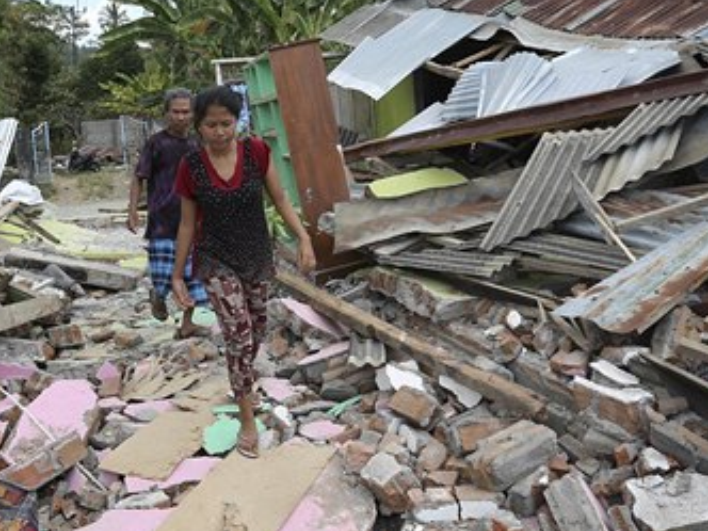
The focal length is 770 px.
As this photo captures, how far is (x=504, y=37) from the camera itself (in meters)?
8.33

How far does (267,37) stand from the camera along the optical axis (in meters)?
13.9

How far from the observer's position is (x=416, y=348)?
3.65 m

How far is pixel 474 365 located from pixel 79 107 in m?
24.3

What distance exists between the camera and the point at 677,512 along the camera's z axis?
234cm

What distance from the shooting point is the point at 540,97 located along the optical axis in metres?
6.07

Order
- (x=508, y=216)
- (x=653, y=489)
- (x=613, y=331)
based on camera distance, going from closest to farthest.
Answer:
(x=653, y=489) < (x=613, y=331) < (x=508, y=216)

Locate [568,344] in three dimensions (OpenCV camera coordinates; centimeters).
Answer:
(87, 32, 328)

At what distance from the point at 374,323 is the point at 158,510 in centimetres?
147

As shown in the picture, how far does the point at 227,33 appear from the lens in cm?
1436

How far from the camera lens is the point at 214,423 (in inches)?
142

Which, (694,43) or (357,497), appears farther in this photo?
(694,43)

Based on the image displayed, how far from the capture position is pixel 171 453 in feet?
11.1

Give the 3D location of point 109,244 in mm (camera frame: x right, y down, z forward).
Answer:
(-3061, -266, 9440)

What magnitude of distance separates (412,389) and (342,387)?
1.63 feet

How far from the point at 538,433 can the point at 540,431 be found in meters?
0.02

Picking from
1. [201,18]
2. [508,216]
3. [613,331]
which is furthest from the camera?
[201,18]

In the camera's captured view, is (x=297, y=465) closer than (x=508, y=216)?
Yes

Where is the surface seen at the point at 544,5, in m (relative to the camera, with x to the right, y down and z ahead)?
(2.03, -2.80, 8.37)

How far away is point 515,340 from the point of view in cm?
346

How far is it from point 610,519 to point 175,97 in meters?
2.97

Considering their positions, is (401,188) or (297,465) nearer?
(297,465)

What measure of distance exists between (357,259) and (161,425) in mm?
1662
